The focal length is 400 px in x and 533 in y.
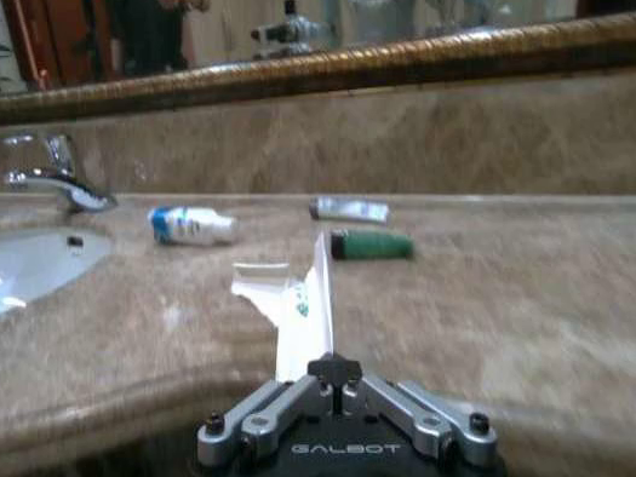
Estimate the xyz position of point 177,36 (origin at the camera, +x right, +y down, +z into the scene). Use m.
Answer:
(-0.605, -0.649, 1.681)

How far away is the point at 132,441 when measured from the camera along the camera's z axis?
34.9 centimetres

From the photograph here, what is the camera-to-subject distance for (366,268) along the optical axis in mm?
455

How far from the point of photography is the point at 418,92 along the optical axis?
0.584m

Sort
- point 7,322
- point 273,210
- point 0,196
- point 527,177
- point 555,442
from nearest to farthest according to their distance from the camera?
point 555,442 < point 7,322 < point 527,177 < point 273,210 < point 0,196

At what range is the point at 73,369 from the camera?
36.2 cm

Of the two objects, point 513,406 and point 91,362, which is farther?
point 91,362

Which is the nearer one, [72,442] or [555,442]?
[555,442]

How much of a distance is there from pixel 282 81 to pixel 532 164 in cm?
38.8

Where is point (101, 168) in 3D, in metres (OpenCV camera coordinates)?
(-0.474, -0.114, 0.849)

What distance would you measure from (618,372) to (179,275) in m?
0.448

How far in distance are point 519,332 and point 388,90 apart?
1.165 feet

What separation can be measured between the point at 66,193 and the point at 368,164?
0.584m

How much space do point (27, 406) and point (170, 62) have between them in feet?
5.033

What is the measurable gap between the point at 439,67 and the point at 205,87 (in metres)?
0.403

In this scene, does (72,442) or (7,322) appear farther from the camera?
(7,322)

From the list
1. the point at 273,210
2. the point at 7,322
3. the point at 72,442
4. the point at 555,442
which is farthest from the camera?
the point at 273,210

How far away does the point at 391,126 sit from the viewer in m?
0.608

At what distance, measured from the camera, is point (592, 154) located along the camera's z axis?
517 millimetres

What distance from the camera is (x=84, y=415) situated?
1.091ft

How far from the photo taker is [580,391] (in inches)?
10.83

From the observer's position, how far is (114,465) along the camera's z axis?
35.4cm

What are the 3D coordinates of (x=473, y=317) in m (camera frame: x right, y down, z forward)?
(0.139, 0.054, 0.357)
